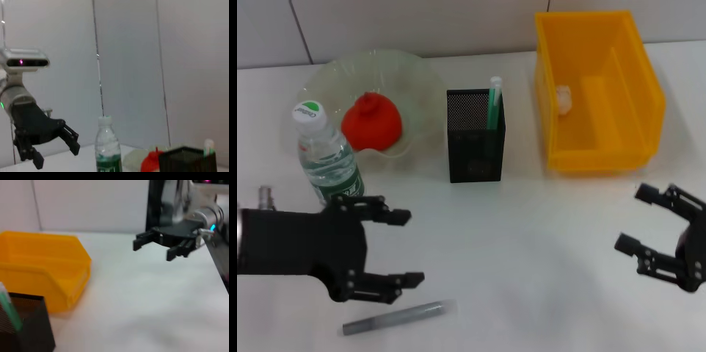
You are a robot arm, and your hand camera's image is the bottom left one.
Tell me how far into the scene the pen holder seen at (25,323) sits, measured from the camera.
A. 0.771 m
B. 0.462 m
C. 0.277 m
C.
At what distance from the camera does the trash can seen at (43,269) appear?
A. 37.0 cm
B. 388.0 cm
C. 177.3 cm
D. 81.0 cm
A.
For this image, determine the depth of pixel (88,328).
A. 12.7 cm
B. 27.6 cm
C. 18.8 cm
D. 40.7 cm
D.
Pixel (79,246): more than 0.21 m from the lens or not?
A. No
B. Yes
B.
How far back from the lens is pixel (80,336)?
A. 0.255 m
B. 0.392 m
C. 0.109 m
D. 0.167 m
B.
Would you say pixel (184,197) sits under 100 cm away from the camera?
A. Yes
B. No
B.
